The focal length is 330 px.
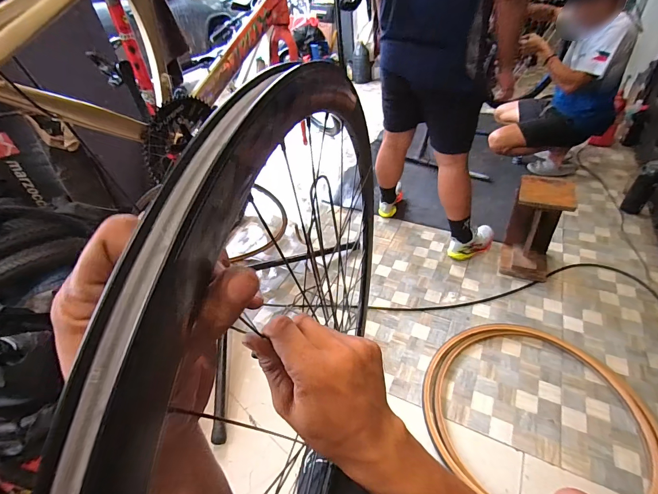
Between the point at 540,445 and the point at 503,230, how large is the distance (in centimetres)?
109.1

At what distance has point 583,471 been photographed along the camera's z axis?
949 millimetres

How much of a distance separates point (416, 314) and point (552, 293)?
0.62m

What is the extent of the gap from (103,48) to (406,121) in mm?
1295

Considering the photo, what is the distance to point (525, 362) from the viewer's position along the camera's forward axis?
3.966 feet

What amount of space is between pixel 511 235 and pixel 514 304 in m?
0.38

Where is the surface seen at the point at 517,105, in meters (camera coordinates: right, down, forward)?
(1.231, -0.920, 2.180)

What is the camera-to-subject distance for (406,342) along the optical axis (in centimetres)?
134.1

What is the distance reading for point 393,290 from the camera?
155.2 cm

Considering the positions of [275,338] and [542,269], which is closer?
[275,338]

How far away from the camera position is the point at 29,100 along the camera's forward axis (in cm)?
51.7

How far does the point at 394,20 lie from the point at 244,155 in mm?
1315

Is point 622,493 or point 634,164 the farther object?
point 634,164

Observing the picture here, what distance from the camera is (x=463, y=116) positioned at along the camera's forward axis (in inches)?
50.73

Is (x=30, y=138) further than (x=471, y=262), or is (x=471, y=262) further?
(x=471, y=262)

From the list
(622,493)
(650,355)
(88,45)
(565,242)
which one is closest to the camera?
(622,493)

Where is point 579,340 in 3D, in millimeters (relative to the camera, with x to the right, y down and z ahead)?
(943, 354, 1260)

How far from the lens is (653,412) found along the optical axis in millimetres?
1030

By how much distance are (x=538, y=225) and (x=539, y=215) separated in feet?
0.33

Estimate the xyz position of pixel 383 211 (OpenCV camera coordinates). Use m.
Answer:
(0.310, -0.201, 1.906)

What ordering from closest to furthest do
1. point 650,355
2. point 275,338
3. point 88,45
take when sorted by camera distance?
point 275,338
point 650,355
point 88,45

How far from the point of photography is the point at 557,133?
1898 millimetres

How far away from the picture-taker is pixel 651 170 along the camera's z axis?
5.177 ft
